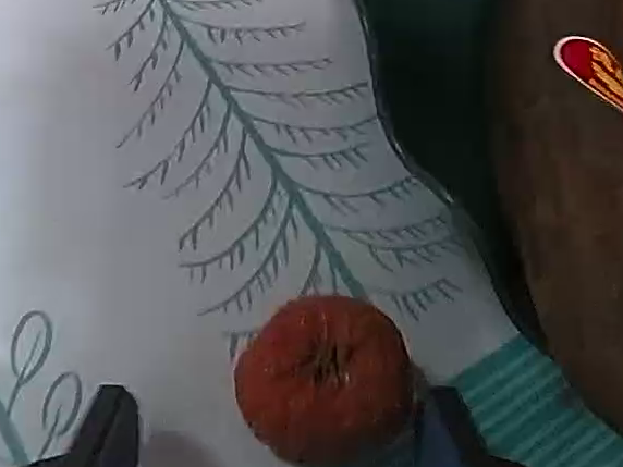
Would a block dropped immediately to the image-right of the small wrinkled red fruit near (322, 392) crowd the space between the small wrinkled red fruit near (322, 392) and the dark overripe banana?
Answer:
yes
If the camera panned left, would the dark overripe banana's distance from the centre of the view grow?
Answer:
yes
